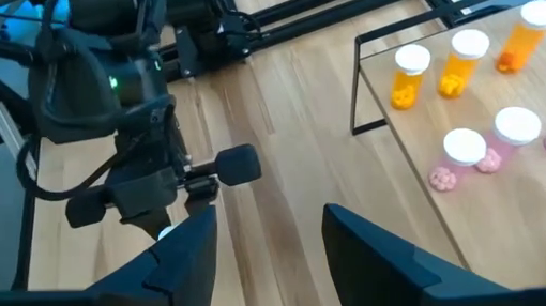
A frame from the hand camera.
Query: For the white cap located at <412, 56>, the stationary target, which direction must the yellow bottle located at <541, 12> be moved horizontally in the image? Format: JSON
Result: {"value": "left"}
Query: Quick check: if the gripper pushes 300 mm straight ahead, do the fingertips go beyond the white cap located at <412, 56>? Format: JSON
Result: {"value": true}
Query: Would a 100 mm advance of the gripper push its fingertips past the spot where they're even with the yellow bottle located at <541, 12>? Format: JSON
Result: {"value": false}
